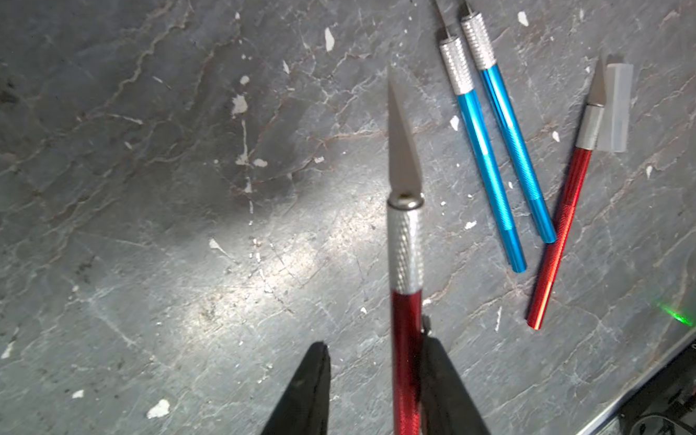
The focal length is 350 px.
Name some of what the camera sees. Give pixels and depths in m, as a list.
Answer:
- red knife (404,382): 0.087 m
- table (91,139): 0.109 m

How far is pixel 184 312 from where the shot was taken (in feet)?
0.451

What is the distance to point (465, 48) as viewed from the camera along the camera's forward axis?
13.0 centimetres

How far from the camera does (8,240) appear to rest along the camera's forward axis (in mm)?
114

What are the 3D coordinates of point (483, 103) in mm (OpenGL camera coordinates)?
(58, 46, -141)

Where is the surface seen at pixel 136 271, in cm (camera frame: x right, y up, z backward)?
(-7.0, -1.6, -12.7)

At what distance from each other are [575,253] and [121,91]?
21.9 cm

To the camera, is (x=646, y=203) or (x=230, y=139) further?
(x=646, y=203)

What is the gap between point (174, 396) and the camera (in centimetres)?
14.8

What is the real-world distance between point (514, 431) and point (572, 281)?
3.77 inches

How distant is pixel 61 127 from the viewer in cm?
10.6

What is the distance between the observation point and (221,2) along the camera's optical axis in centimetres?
10.4

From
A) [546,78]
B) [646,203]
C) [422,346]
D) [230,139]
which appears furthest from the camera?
[646,203]

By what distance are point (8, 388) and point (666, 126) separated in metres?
0.307

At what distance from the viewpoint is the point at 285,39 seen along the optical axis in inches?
4.44

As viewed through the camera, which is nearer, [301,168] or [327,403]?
[327,403]

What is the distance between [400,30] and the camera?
0.398 feet

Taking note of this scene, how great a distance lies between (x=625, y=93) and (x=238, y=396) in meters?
0.215
